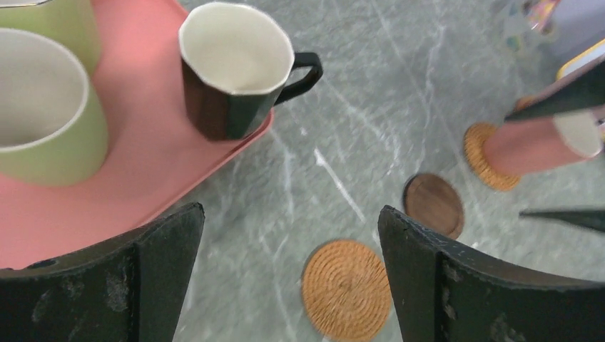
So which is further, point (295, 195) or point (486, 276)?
Point (295, 195).
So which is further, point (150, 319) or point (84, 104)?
Point (84, 104).
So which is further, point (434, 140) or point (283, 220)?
Point (434, 140).
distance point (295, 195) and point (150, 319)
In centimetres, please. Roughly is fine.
Around 23 centimetres.
